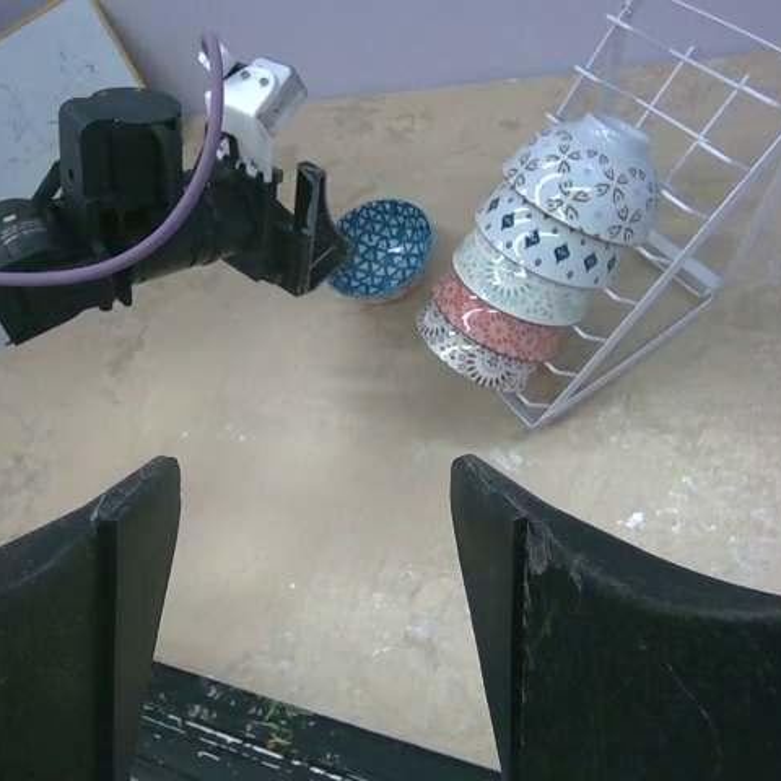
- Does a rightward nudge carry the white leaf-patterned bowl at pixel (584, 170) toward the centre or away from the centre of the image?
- Away from the centre.
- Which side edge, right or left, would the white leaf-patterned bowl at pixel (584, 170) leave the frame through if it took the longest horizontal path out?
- Left.
